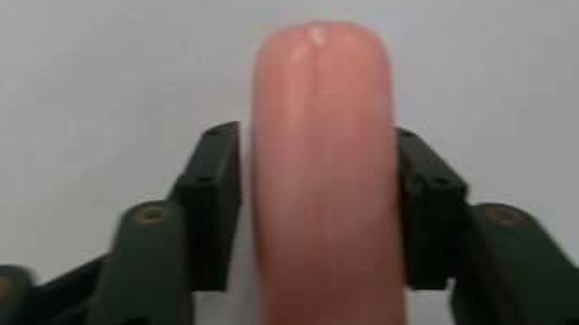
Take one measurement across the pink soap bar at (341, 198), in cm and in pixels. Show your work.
Physical span: about 3.1 cm
Edges: (255, 203), (397, 195)
Span in pixels = sqrt((397 - 255)^2 + (203 - 195)^2) = 142 px
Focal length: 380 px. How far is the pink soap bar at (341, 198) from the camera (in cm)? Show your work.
Distance = focal length * physical span / span in pixels = 380 * 3.1 / 142 = 8.3 cm
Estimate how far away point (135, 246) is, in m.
0.066
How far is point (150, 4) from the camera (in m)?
0.130
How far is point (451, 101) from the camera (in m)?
0.136
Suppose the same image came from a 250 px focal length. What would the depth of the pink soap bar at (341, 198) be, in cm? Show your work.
Distance = focal length * physical span / span in pixels = 250 * 3.1 / 142 = 5.5 cm
